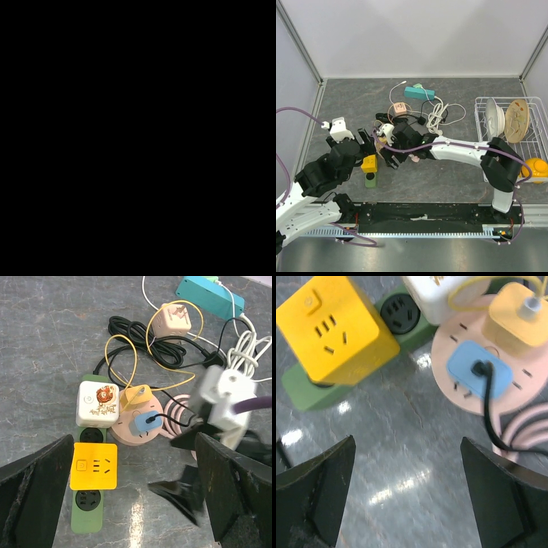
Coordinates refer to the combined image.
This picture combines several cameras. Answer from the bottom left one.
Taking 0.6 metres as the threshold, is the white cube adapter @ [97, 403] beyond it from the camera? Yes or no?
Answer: no
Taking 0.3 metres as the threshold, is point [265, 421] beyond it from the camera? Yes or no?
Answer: yes
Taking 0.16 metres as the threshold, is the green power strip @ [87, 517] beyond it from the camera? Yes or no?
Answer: yes
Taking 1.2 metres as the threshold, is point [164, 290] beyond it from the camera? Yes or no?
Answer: no
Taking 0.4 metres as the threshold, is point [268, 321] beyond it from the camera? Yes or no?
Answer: yes
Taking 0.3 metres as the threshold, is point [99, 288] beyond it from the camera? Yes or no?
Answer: yes
